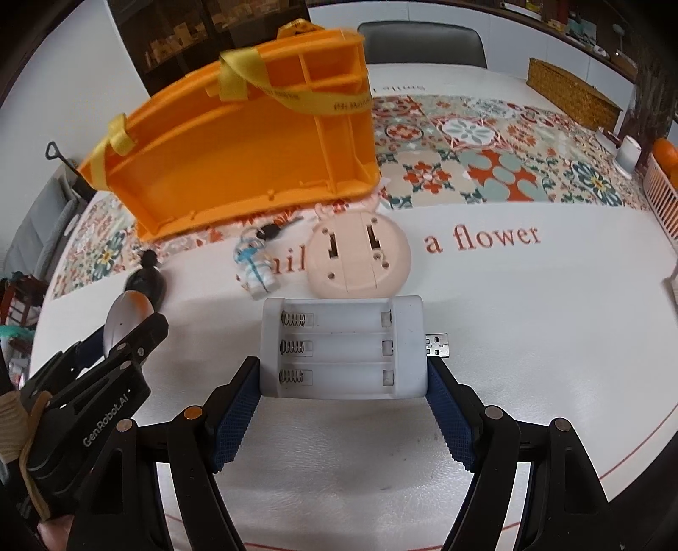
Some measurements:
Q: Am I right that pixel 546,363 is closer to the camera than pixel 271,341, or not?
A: no
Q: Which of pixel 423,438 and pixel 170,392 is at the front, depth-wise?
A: pixel 423,438
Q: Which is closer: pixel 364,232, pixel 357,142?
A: pixel 364,232
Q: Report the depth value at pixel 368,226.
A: approximately 16.8 centimeters
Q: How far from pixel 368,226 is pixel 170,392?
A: approximately 20.4 centimeters
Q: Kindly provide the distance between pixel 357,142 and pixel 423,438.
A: approximately 22.8 centimeters
